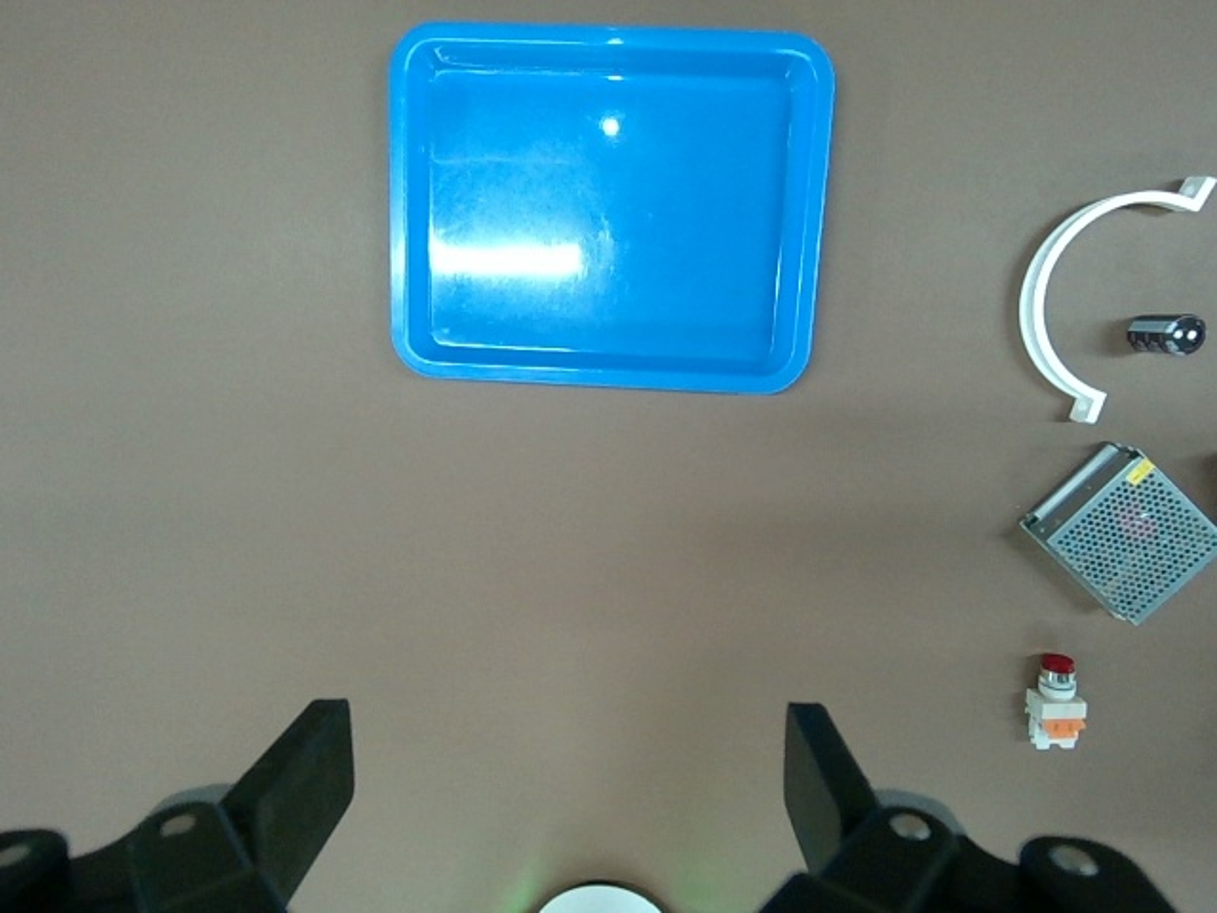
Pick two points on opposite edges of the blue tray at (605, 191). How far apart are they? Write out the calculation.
Physical size ≈ 33.6 cm
Edge pixels: (391, 198), (822, 215)
Size in pixels = √((822 - 391)² + (215 - 198)²) = 431 px
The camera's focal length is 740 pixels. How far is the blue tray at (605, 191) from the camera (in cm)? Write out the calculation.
Distance = focal length × physical size / size in pixels = 740 × 33.6 / 431 = 57.7 cm
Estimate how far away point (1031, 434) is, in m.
0.614
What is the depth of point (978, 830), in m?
0.688
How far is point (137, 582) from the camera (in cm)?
67.3
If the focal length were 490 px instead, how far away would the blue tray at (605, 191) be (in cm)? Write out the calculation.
Distance = focal length × physical size / size in pixels = 490 × 33.6 / 431 = 38.2 cm
